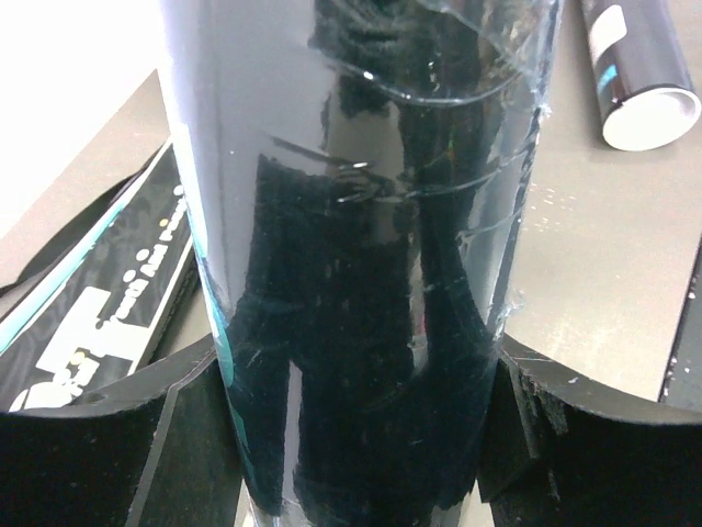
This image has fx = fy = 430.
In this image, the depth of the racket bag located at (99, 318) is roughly 0.403 m.
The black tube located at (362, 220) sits 0.062 m from the camera.
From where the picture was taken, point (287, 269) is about 0.066 m away.
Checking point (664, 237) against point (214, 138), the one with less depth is point (214, 138).
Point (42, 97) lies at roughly 0.553 m from the camera.
